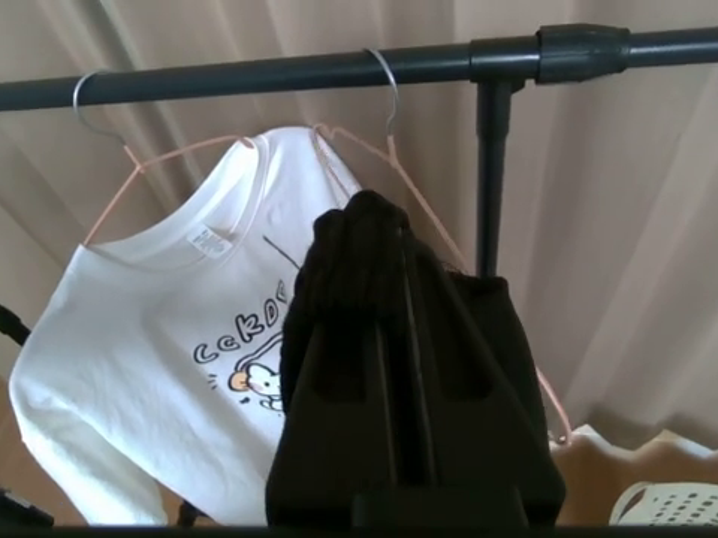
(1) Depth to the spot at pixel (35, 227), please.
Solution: 88.7cm
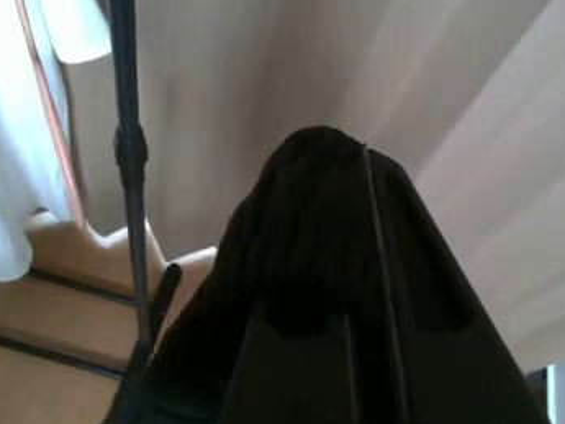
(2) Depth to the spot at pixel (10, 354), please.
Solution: 121.0cm
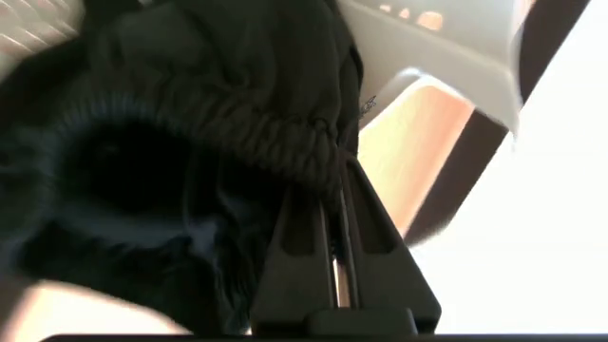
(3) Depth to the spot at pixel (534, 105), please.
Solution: 52.2cm
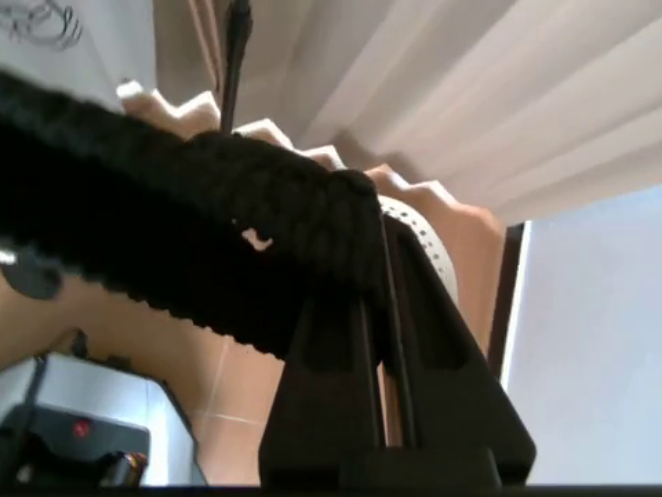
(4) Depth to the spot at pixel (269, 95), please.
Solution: 120.7cm
